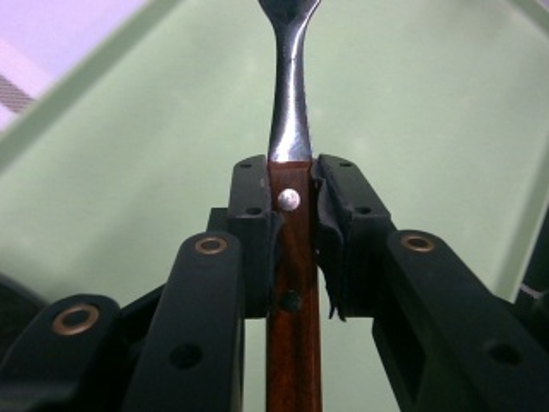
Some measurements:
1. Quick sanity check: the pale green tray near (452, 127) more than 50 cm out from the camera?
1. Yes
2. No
2
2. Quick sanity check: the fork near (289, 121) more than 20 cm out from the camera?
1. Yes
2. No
2
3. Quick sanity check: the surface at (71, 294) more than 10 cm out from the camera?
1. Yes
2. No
1
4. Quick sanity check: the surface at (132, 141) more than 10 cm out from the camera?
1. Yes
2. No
1
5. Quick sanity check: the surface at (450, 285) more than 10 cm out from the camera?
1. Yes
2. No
2
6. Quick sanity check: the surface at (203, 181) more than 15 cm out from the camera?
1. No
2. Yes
2
